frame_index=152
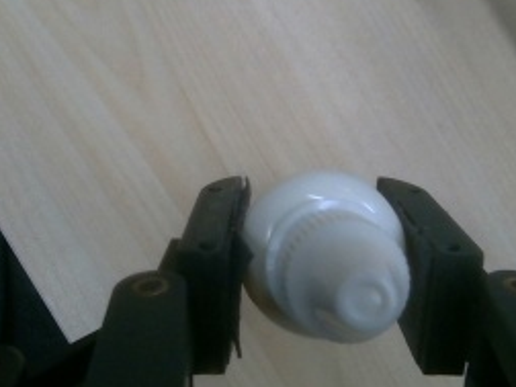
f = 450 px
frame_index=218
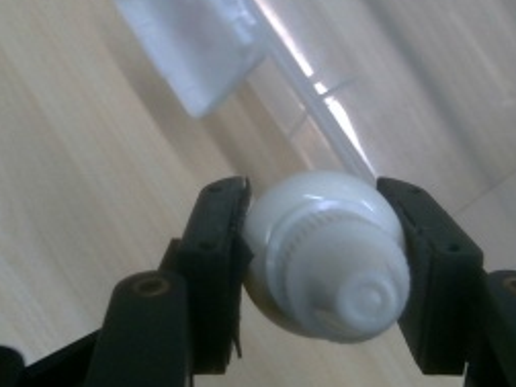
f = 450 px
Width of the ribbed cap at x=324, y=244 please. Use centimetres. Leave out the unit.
2
